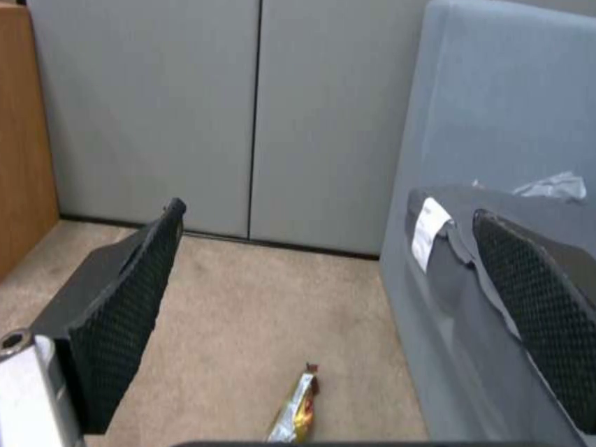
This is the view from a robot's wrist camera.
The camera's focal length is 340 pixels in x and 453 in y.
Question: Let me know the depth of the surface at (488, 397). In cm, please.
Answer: 39.3 cm

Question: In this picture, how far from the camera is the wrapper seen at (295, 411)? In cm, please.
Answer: 58.6 cm

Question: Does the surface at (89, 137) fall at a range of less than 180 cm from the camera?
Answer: yep

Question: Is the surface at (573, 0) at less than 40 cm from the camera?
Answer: nope

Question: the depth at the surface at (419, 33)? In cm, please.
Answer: 83.9 cm

